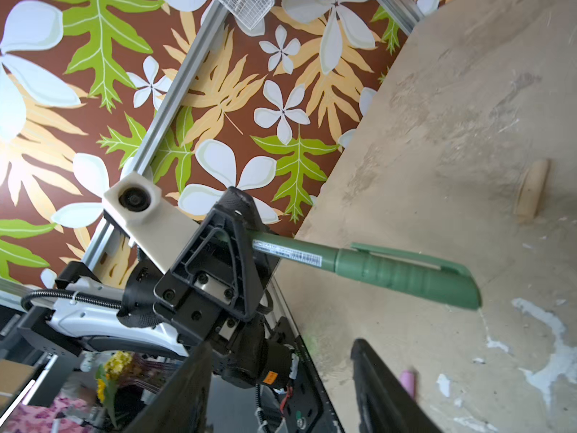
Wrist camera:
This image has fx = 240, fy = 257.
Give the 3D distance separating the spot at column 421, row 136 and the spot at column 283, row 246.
38.8 cm.
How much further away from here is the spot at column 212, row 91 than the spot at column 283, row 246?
42.6 cm.
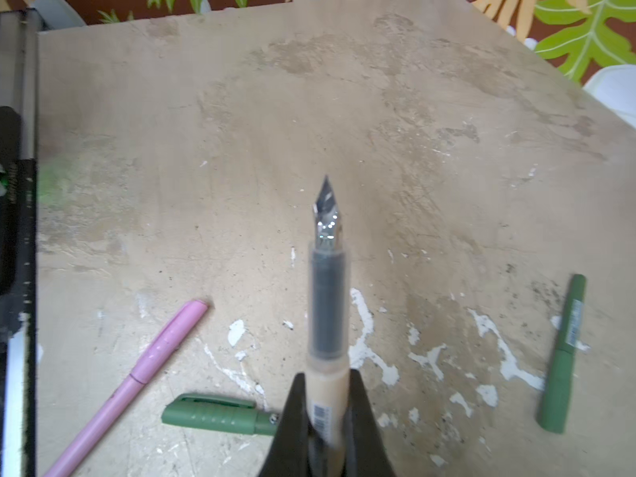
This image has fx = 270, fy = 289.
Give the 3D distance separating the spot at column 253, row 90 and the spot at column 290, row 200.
16.6 cm.
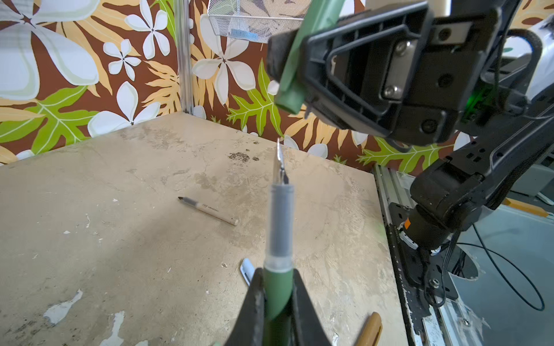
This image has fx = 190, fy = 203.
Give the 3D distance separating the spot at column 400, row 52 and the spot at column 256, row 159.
44.5 cm.
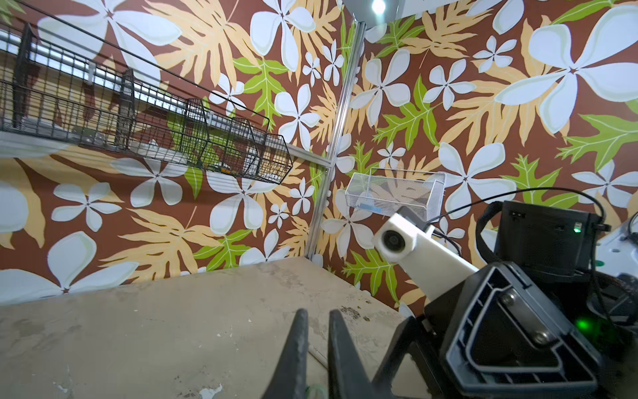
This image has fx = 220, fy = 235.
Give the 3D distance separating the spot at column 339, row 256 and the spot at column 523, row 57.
80.2 cm.
